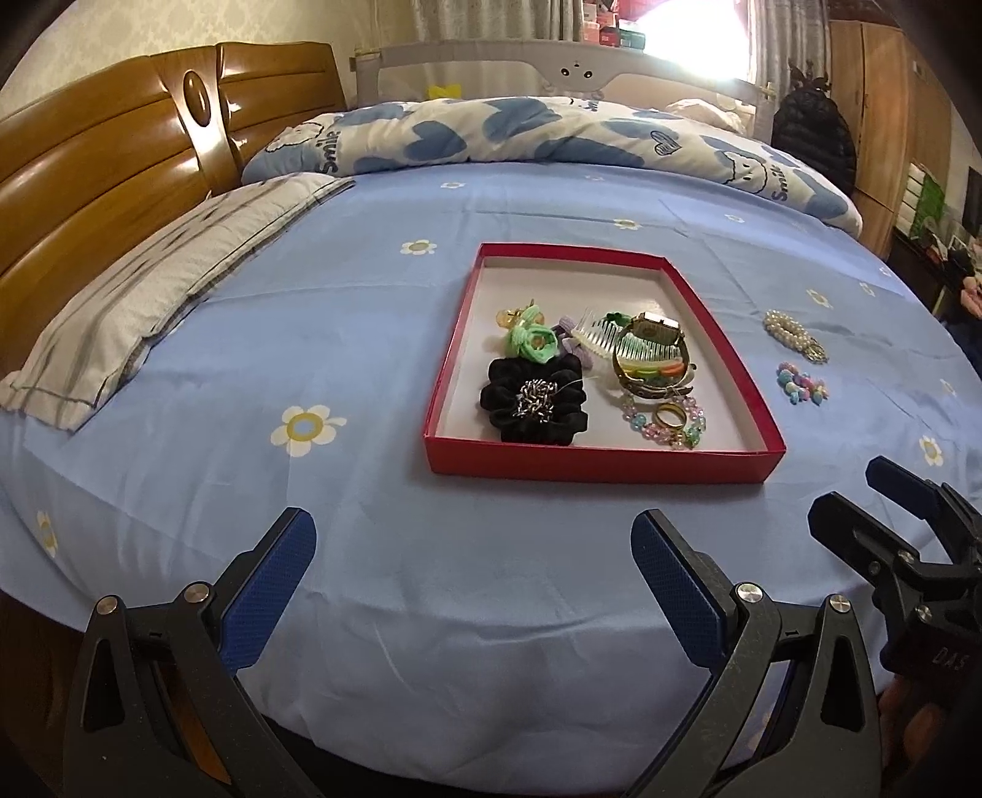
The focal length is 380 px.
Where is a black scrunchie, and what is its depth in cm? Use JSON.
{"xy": [506, 372], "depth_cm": 23.8}
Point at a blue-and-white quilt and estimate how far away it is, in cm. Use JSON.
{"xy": [383, 137], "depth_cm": 73.6}
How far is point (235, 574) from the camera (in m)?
0.07
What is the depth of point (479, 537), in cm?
17.3
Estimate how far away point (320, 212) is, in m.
0.60
